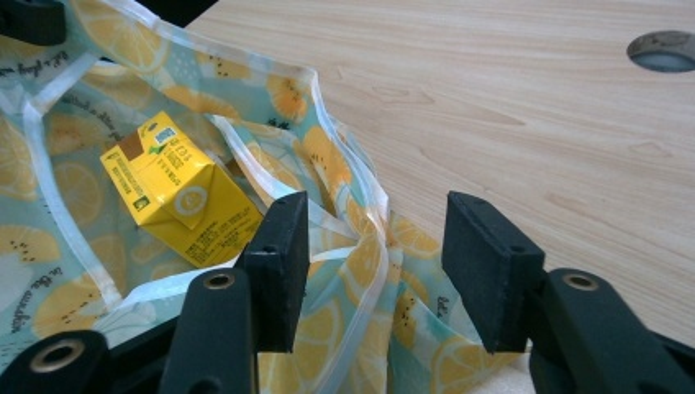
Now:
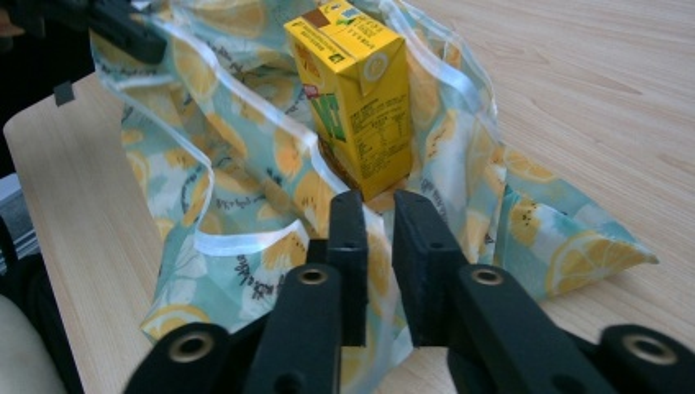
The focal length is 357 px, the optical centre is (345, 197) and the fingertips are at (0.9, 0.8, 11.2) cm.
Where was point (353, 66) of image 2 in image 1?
[158, 211]
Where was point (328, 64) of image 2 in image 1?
[133, 213]
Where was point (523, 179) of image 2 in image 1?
[410, 256]
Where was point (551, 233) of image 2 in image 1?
[426, 336]
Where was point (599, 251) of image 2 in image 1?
[473, 356]
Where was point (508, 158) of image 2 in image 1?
[396, 229]
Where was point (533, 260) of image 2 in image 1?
[417, 364]
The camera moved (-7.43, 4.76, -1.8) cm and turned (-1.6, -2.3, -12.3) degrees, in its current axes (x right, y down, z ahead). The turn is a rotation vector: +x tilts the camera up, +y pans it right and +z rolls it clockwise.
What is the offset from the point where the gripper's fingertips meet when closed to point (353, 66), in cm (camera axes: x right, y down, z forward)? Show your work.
Same point in image 1: (158, 211)
Lens distortion: small
With the camera's turn undone = (158, 211) rotated by (1.6, 2.3, 12.3) degrees = (178, 163)
Disparity in x = 178 − 353 = -175 px
Pixels from centre = 178 − 345 = -167 px
Depth = (focal length × move right − pixels from centre × move ahead) ÷ disparity = (357 × (-7.43) − (-167) × (-1.8)) ÷ (-175) = (-2652.51 − 300.6) ÷ (-175) = -2953.11 ÷ (-175) = 16.9 cm
Right of the camera = (x − centre x) × depth ÷ focal length = (353 − 345) × 16.9 ÷ 357 = 0.4 cm
Down from the camera = (y − centre y) × depth ÷ focal length = (66 − 197) × 16.9 ÷ 357 = -6.2 cm
From the fingertips = (right, down, depth) − fingertips = (0.4, -6.2, 16.9) − (0.9, 0.8, 11.2) = (-0.5, -7.0, 5.7) cm
Is that point where the fingertips would close? no
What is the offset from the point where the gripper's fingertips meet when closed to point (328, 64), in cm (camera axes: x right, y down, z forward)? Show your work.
Same point in image 1: (133, 213)
Lens distortion: small
With the camera's turn undone = (133, 213) rotated by (1.6, 2.3, 12.3) degrees = (154, 160)
Disparity in x = 154 − 328 = -174 px
Pixels from centre = 154 − 345 = -191 px
Depth = (focal length × move right − pixels from centre × move ahead) ÷ disparity = (357 × (-7.43) − (-191) × (-1.8)) ÷ (-174) = (-2652.51 − 343.8) ÷ (-174) = -2996.31 ÷ (-174) = 17.2 cm
Right of the camera = (x − centre x) × depth ÷ focal length = (328 − 345) × 17.2 ÷ 357 = -0.8 cm
Down from the camera = (y − centre y) × depth ÷ focal length = (64 − 197) × 17.2 ÷ 357 = -6.4 cm
From the fingertips = (right, down, depth) − fingertips = (-0.8, -6.4, 17.2) − (0.9, 0.8, 11.2) = (-1.7, -7.2, 6.0) cm
Is that point where the fingertips would close? no
